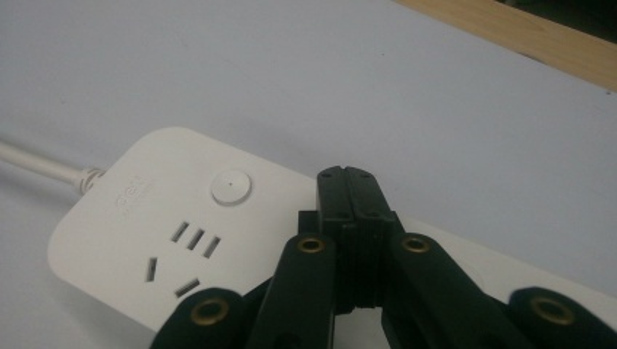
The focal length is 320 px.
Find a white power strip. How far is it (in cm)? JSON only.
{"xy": [147, 218], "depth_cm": 10.7}
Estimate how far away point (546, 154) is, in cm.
17.0
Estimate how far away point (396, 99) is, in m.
0.187
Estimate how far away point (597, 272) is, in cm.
13.6
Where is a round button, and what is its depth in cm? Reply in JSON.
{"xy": [232, 188], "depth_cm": 11.3}
